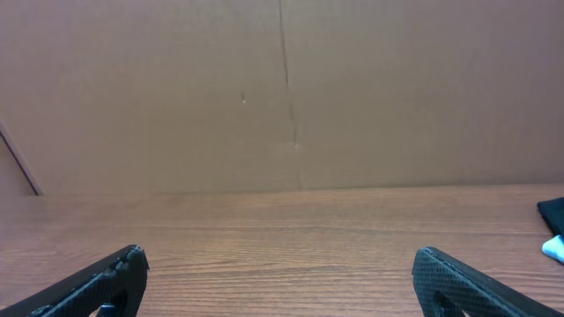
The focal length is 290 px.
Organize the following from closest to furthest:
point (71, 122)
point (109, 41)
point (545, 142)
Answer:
point (545, 142), point (109, 41), point (71, 122)

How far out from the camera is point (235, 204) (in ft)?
2.099

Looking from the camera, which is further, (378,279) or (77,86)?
(77,86)

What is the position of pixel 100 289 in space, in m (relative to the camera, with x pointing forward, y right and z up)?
(0.072, -0.045, -0.034)

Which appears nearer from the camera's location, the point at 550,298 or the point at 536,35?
the point at 550,298

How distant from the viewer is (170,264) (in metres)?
0.464

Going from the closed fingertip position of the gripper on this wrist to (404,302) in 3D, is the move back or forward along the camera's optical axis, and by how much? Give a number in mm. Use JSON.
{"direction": "forward", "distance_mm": 237}

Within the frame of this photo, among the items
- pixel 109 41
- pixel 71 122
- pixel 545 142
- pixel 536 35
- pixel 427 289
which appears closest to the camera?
pixel 427 289

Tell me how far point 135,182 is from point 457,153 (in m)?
0.778

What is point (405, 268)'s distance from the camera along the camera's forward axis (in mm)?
383

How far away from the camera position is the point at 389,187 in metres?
0.611

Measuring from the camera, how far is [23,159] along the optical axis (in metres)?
0.835

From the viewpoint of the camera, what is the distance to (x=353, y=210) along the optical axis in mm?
548

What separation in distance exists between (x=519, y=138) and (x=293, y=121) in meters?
0.426

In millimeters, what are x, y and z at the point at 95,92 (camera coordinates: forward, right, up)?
(682, -442, 155)

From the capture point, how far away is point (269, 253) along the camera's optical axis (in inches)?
18.05

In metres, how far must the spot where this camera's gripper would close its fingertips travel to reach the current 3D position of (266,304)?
0.304

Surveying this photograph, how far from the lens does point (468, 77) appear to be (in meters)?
0.504

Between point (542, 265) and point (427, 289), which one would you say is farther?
point (542, 265)

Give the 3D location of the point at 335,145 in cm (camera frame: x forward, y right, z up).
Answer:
(60.8, 11.8, 2.4)

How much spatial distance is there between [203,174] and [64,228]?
1.078 ft

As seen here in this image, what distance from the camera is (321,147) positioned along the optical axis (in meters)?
0.617

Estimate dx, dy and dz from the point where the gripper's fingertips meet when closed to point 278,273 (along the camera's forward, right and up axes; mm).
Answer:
(315, -1, -132)

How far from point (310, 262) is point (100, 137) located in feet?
2.072

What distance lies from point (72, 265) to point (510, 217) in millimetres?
740

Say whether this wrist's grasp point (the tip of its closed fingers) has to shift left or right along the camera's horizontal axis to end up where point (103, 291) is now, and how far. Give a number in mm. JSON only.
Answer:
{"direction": "left", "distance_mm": 45}

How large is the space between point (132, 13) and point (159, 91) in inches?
6.36
